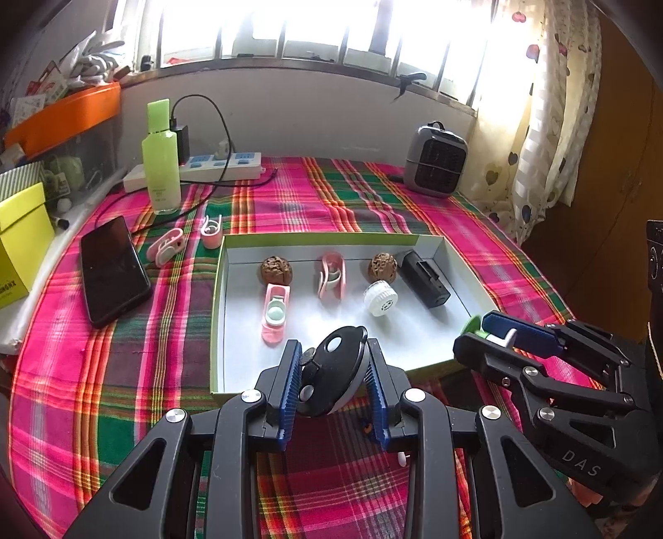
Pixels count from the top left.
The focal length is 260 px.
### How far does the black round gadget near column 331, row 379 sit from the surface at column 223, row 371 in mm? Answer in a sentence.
From the surface at column 223, row 371 to the black round gadget near column 331, row 379 it is 100mm.

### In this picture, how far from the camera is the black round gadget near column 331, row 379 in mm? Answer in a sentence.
The distance between the lens and the black round gadget near column 331, row 379 is 99mm.

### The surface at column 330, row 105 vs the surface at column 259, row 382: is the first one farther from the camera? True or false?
true

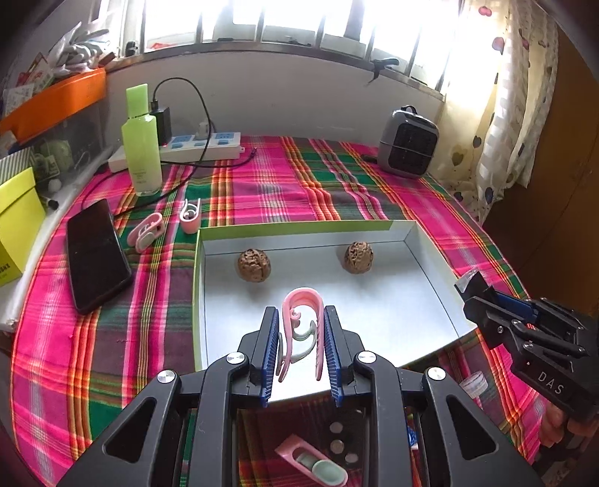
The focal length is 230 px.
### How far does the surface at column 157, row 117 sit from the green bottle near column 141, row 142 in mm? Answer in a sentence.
From the green bottle near column 141, row 142 to the surface at column 157, row 117 it is 120mm.

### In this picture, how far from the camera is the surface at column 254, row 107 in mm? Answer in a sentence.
The distance between the lens and the surface at column 254, row 107 is 459mm.

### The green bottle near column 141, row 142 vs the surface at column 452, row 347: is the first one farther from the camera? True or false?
true

